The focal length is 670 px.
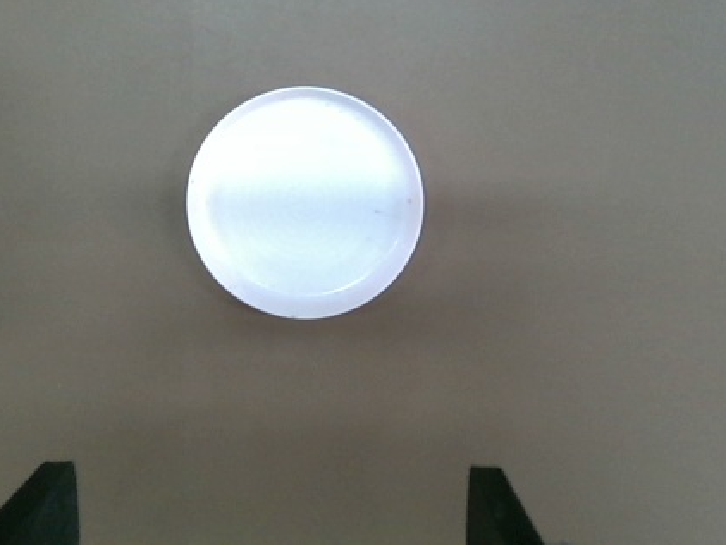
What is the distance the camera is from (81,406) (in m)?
0.571

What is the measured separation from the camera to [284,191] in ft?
1.730

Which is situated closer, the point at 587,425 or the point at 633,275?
the point at 633,275

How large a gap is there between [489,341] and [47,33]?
0.432 m

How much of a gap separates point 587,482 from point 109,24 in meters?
0.563

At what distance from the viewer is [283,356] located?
57.0cm

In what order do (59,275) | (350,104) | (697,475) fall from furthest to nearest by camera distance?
(697,475)
(59,275)
(350,104)

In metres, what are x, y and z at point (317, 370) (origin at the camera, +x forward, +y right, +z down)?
(0.575, -0.040, 0.084)

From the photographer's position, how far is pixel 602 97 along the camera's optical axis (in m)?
0.526

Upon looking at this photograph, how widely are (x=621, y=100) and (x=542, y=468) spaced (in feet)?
1.069

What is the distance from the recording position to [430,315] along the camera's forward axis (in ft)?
1.864

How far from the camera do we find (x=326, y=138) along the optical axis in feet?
1.698

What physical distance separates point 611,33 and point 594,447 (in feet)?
1.165

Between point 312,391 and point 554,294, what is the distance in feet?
0.727

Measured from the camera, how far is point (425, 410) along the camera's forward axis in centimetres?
59.2

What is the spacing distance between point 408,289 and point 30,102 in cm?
33.7

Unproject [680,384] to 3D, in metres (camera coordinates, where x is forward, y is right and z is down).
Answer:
(0.601, 0.276, 0.097)

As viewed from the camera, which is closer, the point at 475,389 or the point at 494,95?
the point at 494,95

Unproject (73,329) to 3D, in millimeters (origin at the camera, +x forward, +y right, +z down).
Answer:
(551, -245, 48)

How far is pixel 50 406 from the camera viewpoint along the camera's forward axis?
56.9 cm

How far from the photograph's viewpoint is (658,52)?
519mm

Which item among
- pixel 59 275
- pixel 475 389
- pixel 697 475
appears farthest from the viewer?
pixel 697 475

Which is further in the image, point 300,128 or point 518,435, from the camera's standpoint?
point 518,435
